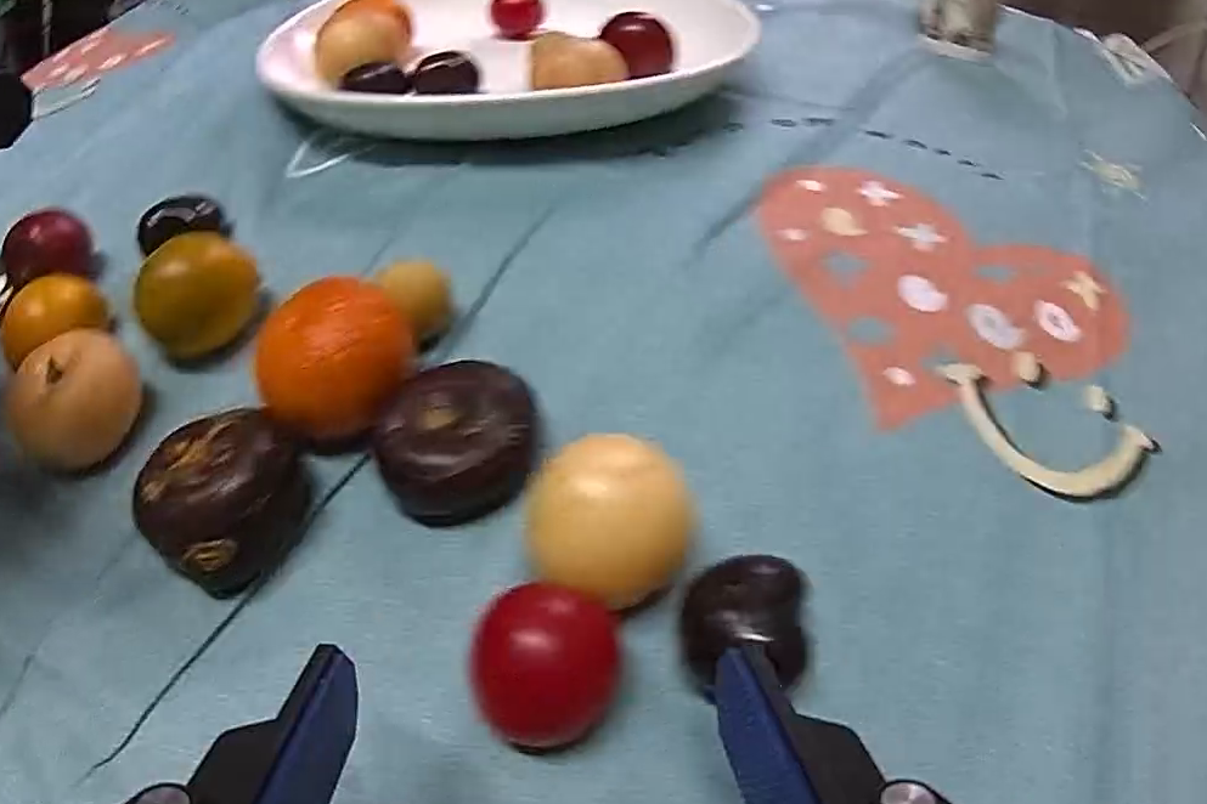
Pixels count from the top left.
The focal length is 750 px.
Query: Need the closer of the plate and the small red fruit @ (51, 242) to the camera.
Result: the small red fruit
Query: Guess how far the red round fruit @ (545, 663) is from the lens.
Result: 13.3 centimetres
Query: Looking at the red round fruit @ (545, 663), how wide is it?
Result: 2.8 centimetres
